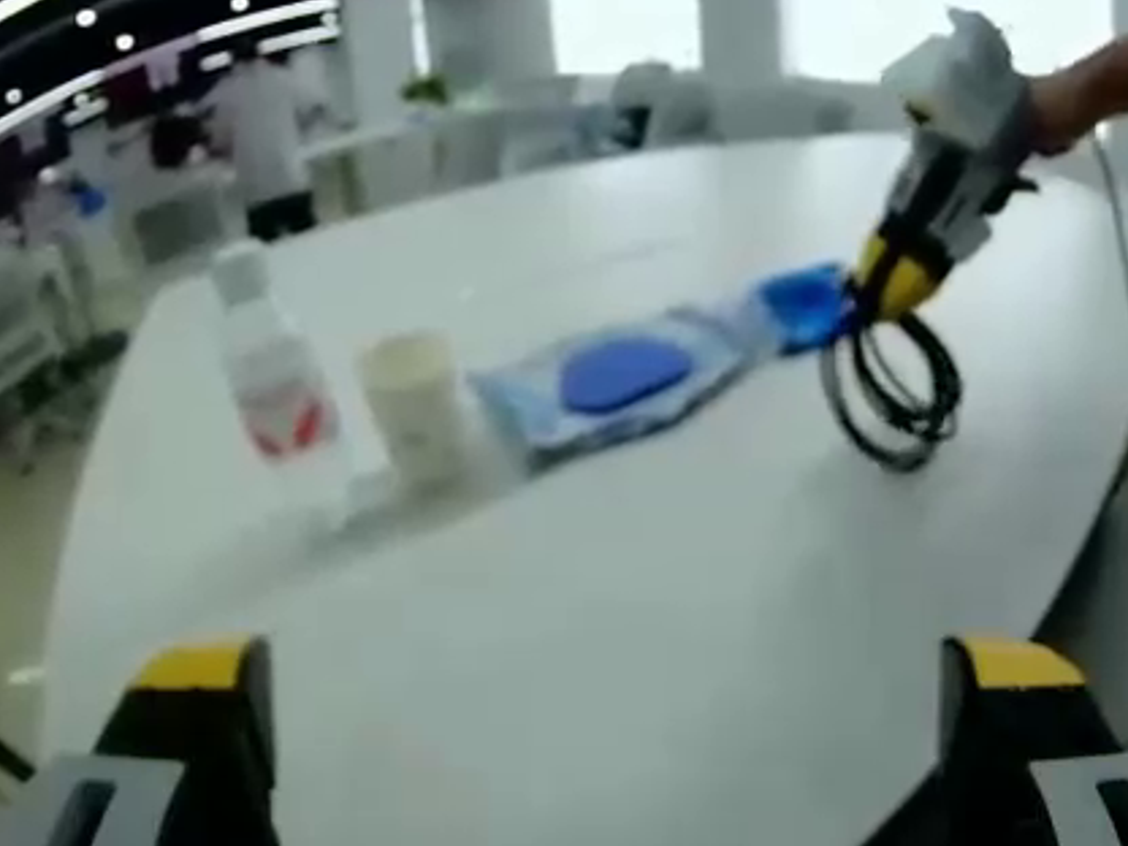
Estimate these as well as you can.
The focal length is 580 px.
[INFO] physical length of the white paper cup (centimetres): 9.6
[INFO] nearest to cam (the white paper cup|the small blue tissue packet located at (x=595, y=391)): white paper cup
